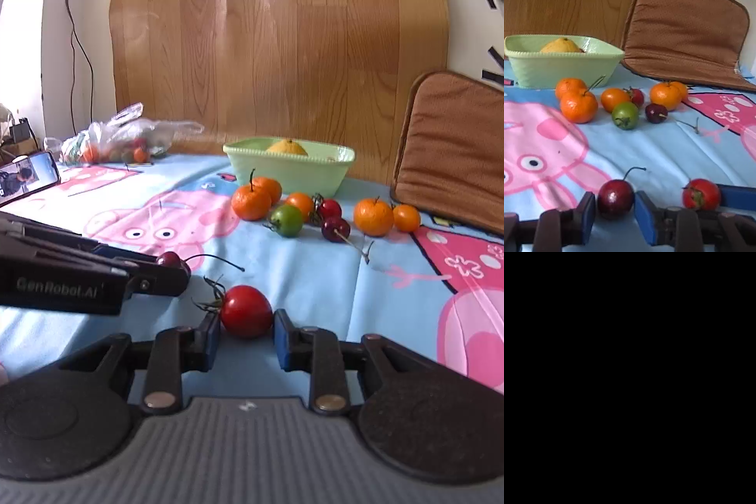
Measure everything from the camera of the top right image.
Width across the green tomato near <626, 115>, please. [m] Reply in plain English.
The green tomato near <626, 115> is approximately 0.028 m in width.
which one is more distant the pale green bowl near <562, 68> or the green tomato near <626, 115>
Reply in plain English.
Between the pale green bowl near <562, 68> and the green tomato near <626, 115>, the one lying at greater depth is the pale green bowl.
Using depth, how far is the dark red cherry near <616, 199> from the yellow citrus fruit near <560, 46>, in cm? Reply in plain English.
The real-world distance between the dark red cherry near <616, 199> and the yellow citrus fruit near <560, 46> is approximately 24.3 cm.
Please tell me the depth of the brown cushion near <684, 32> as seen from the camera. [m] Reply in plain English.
Looking through the camera, the brown cushion near <684, 32> is about 0.535 m away.
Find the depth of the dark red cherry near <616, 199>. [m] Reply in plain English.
The dark red cherry near <616, 199> sits 0.140 m from the camera.
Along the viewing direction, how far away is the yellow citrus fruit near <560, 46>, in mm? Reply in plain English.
From where the picture was taken, the yellow citrus fruit near <560, 46> is about 308 mm away.
